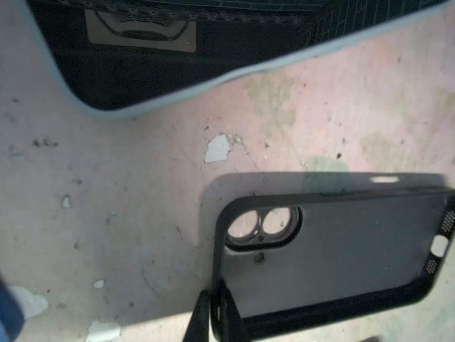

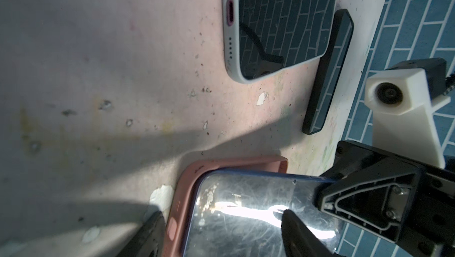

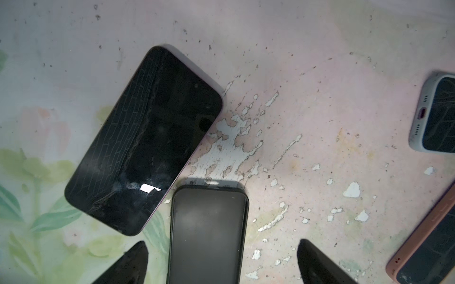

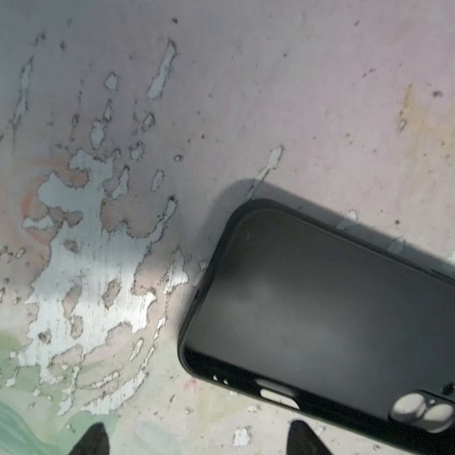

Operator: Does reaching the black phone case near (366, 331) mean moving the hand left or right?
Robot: Right
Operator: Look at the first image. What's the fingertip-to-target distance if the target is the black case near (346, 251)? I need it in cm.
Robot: 8.1 centimeters
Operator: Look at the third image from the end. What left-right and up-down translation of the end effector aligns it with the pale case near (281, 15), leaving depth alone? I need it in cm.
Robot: Right by 4.1 centimeters, up by 9.5 centimeters
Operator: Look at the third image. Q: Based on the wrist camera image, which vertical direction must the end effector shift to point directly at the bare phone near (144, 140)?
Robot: Up
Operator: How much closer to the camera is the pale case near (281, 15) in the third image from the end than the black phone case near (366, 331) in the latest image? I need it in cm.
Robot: 2.5 centimeters
